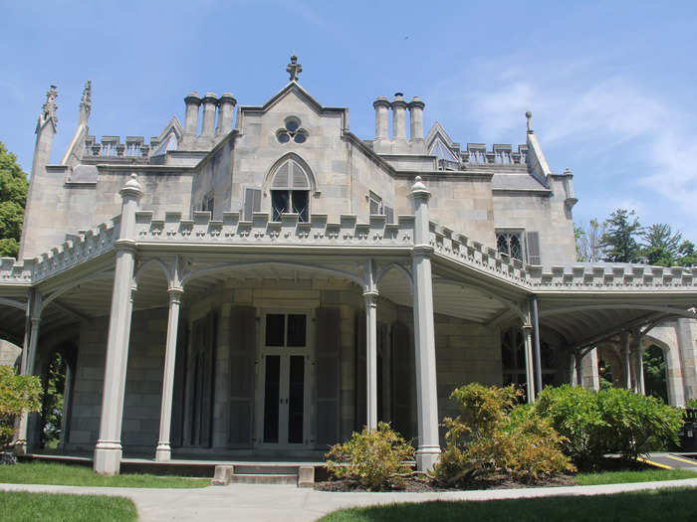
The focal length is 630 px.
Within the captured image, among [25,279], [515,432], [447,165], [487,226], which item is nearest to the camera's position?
[515,432]

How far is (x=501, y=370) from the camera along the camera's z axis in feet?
70.3

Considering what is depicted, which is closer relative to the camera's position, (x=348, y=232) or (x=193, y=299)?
(x=348, y=232)

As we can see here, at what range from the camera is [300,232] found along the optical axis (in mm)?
15344

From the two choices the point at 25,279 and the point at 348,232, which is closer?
the point at 348,232

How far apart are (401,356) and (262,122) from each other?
27.4 ft

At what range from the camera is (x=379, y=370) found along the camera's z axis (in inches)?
733

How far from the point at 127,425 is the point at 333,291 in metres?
8.51

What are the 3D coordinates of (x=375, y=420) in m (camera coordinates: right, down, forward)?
(0.60, 3.50, 13.78)

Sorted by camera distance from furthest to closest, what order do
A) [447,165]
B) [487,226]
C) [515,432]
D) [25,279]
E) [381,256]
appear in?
[447,165], [487,226], [25,279], [381,256], [515,432]

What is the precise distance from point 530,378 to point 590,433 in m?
4.94

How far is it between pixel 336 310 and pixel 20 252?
45.8 ft

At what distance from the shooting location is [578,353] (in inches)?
926

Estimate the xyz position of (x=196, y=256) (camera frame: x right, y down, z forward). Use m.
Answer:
(-3.69, -0.12, 15.25)

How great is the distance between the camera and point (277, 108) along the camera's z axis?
1934 centimetres

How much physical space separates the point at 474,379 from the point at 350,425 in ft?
20.3

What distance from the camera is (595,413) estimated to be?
1357 cm

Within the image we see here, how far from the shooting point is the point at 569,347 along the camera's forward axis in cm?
2377

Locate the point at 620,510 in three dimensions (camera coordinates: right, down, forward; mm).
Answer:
(3488, 3201, 8031)

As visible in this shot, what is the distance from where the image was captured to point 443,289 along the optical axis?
18.4 meters

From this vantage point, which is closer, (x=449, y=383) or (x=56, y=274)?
(x=56, y=274)

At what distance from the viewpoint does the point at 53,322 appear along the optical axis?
22500 millimetres

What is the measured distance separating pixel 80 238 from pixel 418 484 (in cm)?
1098
